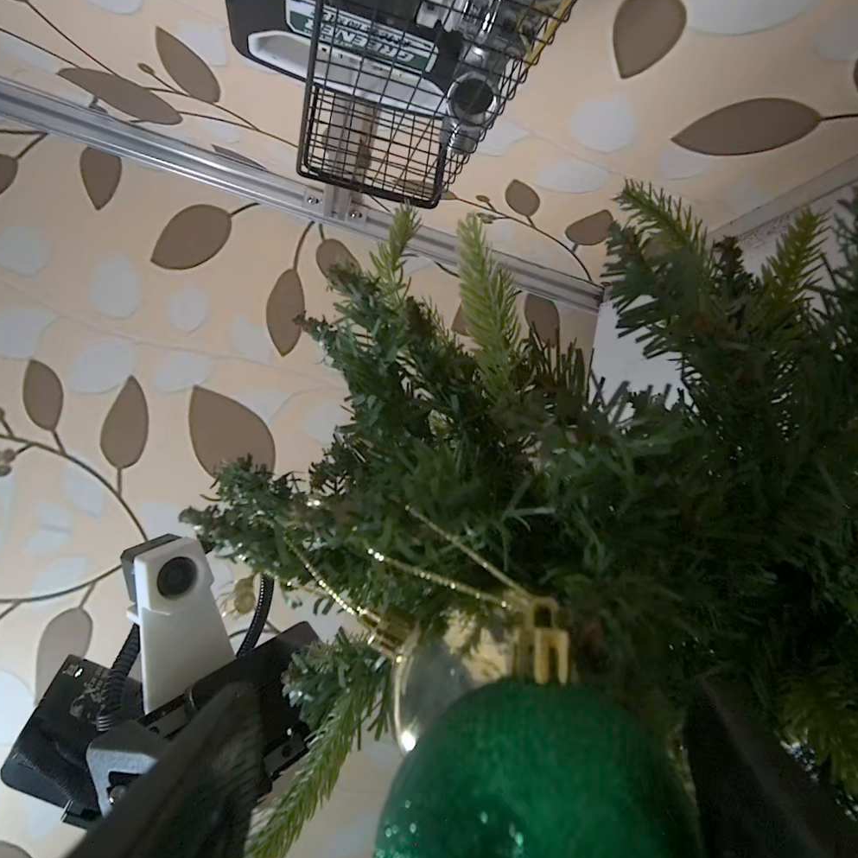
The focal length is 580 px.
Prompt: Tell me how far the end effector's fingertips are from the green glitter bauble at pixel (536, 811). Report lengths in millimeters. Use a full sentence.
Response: Measured at the fingertips, my distance to the green glitter bauble at pixel (536, 811) is 22 millimeters.

